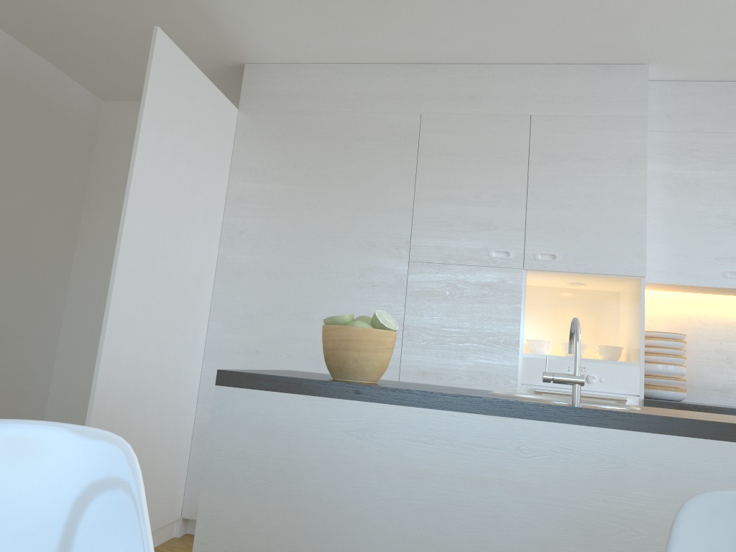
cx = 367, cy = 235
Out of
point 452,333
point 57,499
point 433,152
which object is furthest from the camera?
point 433,152

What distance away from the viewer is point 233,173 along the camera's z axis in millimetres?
3729

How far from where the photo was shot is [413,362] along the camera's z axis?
332 centimetres

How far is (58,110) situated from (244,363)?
221 cm

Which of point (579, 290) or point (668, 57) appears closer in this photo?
point (668, 57)

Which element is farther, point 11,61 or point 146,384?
point 11,61

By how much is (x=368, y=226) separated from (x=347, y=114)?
0.68m

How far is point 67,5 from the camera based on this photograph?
11.1 feet

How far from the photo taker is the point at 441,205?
11.3 ft

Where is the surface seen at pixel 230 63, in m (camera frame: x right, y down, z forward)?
(-0.84, -1.05, 3.89)

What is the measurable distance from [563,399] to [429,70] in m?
2.24

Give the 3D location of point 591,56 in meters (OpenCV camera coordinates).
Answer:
(1.19, -0.96, 3.39)

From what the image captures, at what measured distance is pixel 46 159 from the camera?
4163mm

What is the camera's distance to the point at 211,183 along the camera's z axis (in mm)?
3509

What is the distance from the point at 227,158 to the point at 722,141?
2.75 m

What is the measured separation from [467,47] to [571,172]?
866 millimetres

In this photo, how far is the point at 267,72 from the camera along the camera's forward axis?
3824 millimetres

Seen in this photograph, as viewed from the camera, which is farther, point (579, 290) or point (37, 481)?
point (579, 290)

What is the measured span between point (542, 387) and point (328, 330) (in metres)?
1.88

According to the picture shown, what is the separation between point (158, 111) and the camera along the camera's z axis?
2927mm

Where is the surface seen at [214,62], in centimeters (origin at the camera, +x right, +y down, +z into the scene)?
(-94, -106, 389)

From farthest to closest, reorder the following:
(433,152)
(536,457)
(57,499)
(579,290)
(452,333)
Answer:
1. (579,290)
2. (433,152)
3. (452,333)
4. (536,457)
5. (57,499)

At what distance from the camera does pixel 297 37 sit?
11.4 ft
